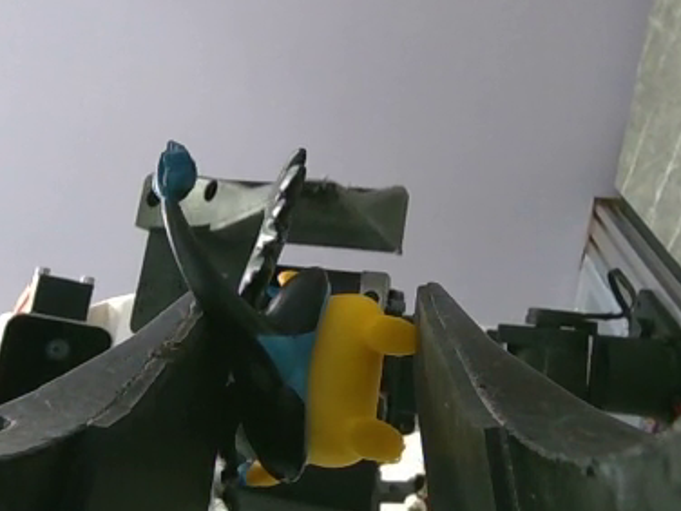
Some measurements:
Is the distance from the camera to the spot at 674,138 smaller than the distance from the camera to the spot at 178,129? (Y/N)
Y
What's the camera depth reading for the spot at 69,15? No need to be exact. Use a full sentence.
Relative to the camera, the spot at 69,15 sits at a depth of 79 centimetres.
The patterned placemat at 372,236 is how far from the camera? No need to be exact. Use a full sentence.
I don't see a patterned placemat.
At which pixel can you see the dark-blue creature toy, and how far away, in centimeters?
319,383, 13 centimetres
